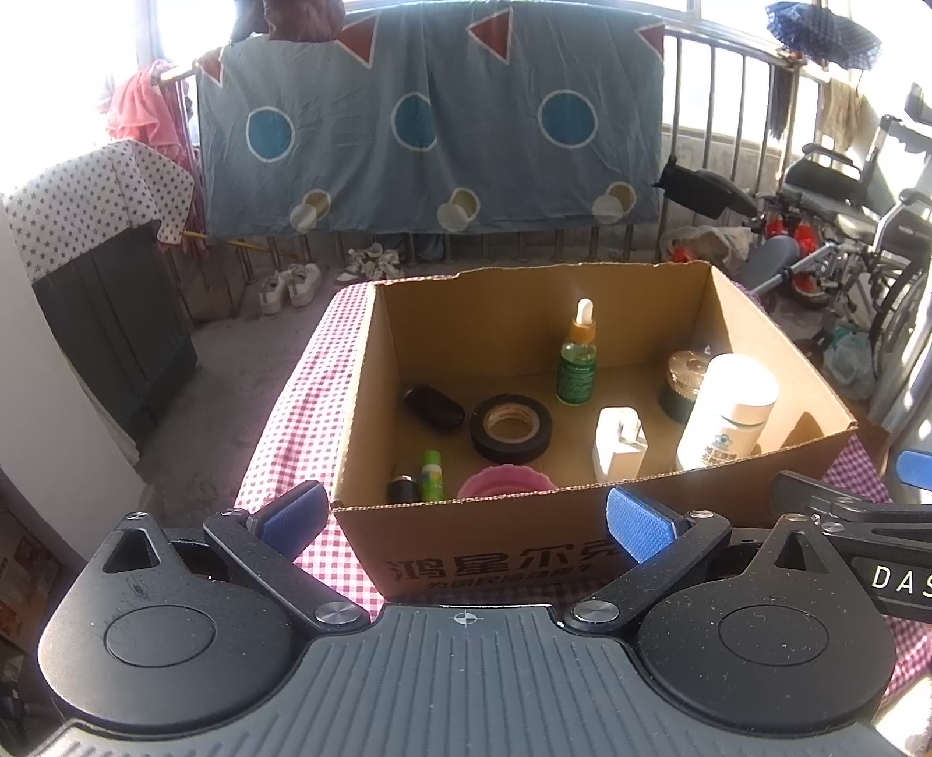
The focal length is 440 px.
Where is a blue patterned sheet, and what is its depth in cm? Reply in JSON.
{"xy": [438, 116], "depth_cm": 124.1}
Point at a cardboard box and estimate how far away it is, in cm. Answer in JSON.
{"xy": [477, 335], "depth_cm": 36.4}
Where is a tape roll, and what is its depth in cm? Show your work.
Position in the image: (509, 427)
Edge pixels: (470, 429), (551, 429)
Apparent size = 551 - 470 = 81 px
Actual size ~ 6.2 cm
Depth = focal length * actual size / apparent size = 440 * 6.2 / 81 = 33.7 cm
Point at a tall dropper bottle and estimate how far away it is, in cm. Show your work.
Position in the image: (577, 353)
Edge pixels: (560, 349), (596, 354)
Apparent size = sqrt((596 - 560)**2 + (354 - 349)**2) = 36 px
Actual size ~ 2.9 cm
Depth = focal length * actual size / apparent size = 440 * 2.9 / 36 = 35.4 cm
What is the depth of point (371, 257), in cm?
148.0
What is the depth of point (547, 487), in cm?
27.7
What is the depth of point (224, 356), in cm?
124.3
